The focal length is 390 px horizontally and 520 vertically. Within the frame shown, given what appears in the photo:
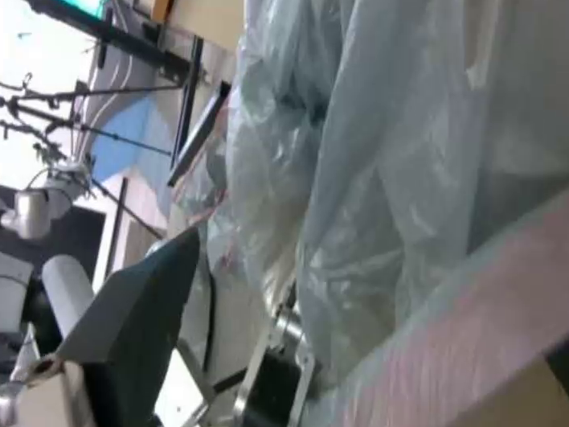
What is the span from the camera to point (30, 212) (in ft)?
3.945

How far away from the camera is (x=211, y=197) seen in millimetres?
1299

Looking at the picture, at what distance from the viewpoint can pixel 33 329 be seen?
1427 millimetres

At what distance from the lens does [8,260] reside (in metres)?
1.367

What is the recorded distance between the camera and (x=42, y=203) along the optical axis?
123.2 cm

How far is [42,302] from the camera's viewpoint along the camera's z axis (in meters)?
1.401

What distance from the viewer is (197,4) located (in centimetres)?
43.2
